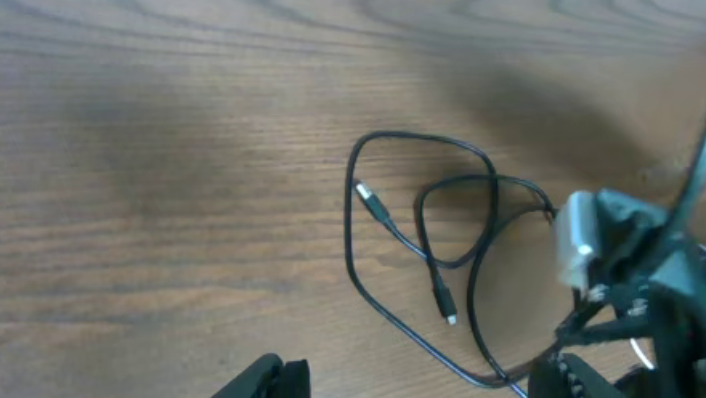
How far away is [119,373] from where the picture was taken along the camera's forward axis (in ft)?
1.028

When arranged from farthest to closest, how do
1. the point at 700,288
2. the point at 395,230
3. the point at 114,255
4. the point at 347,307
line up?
the point at 395,230 > the point at 347,307 > the point at 114,255 > the point at 700,288

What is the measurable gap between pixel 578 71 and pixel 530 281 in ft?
0.848

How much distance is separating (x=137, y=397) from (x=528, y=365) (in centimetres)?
26.6

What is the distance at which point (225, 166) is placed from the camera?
0.381m

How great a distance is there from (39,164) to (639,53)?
1.981 ft

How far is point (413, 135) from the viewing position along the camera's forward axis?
438 mm

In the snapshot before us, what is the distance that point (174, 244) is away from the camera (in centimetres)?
35.0

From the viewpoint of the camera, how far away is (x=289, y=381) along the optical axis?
0.327 feet

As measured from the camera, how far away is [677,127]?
1.811ft

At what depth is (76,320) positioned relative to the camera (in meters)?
0.318

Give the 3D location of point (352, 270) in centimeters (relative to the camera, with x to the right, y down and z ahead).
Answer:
(0.0, 5.1, 37.5)

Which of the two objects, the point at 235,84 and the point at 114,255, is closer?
the point at 114,255

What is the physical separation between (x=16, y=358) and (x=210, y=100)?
0.655ft

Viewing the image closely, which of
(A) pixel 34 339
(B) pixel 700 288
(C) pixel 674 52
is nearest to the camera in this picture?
(B) pixel 700 288

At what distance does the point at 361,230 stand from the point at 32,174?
0.210m

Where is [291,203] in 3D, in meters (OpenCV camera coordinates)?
(-0.043, 0.003, 0.384)

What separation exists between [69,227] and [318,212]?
15.4 centimetres

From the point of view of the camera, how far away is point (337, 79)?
440 mm

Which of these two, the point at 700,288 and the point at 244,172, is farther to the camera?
the point at 244,172

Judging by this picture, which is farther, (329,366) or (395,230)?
(395,230)

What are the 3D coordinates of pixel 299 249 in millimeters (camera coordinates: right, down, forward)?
(-36, 35, 372)

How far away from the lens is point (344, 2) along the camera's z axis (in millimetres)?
476
